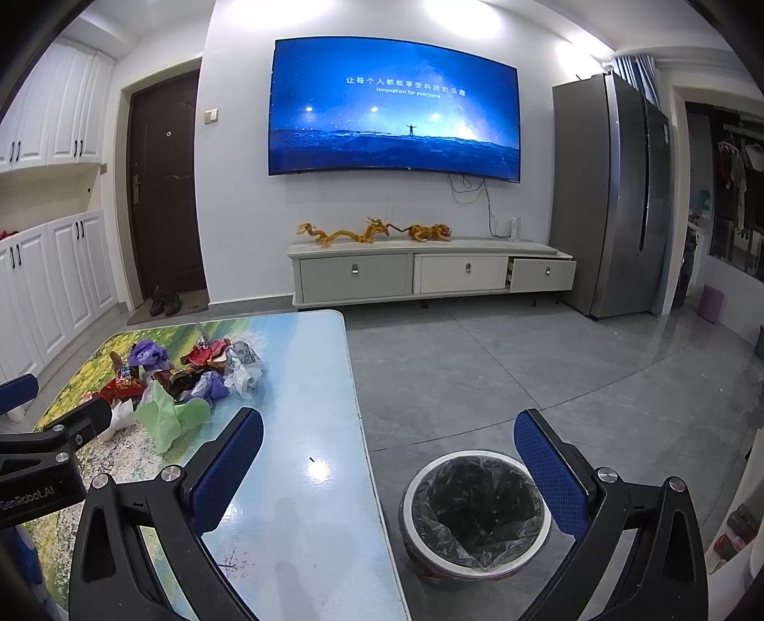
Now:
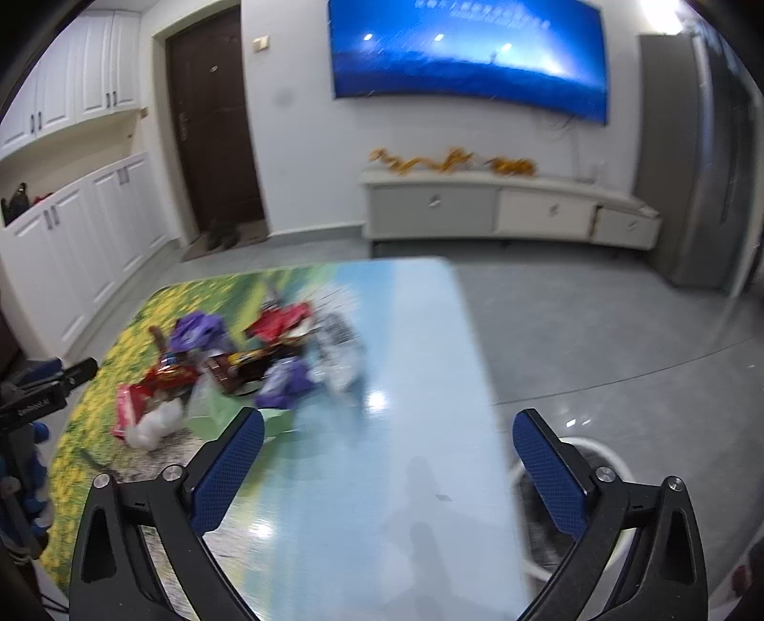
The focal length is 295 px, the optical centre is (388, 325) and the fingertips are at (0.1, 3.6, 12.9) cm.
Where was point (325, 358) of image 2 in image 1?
[234, 371]
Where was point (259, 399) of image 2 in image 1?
[187, 401]
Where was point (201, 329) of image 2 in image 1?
[150, 352]
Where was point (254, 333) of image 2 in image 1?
[189, 361]
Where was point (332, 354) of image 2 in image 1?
[239, 369]
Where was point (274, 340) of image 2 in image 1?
[203, 364]
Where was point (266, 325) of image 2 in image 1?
[199, 357]
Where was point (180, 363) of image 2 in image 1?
[133, 377]
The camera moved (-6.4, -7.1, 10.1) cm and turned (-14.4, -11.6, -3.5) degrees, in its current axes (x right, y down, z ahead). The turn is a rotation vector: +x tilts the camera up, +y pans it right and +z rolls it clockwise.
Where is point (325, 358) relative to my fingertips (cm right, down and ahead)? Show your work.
In image 1: (234, 371)
Lens distortion: large, but it has little effect on this depth
Without the rotation = (234, 371) rotated by (14.4, 11.6, 3.5) degrees = (304, 289)
Disparity in y = 289 - 358 = -69 px
Pixels from centre = 289 - 325 = -36 px
Depth = (focal length * move down - pixels from centre * move ahead) / disparity = (295 * (-7.1) - (-36) * 10.1) / (-69) = (-2094.5 - (-363.6)) / (-69) = -1730.9 / (-69) = 25.1 cm
Right of the camera = (x - centre x) * depth / focal length = (325 - 388) * 25.1 / 295 = -5.4 cm
Down from the camera = (y - centre y) * depth / focal length = (358 - 325) * 25.1 / 295 = 2.8 cm
From the fingertips = (right, down, depth) - fingertips = (-5.4, 2.8, 25.1) - (0.1, 3.6, 12.9) = (-5.5, -0.8, 12.2) cm
Between the fingers? no
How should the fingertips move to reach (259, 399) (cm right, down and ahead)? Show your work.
In image 1: (187, 401)
Lens distortion: too large to triangulate
Estimated depth ~ 24.5 cm
Right of the camera ~ -11.8 cm
Down from the camera ~ 6.7 cm
From the fingertips = (right, down, depth) - fingertips = (-11.8, 6.7, 24.5) - (0.1, 3.6, 12.9) = (-11.9, 3.1, 11.6) cm
Between the fingers? no
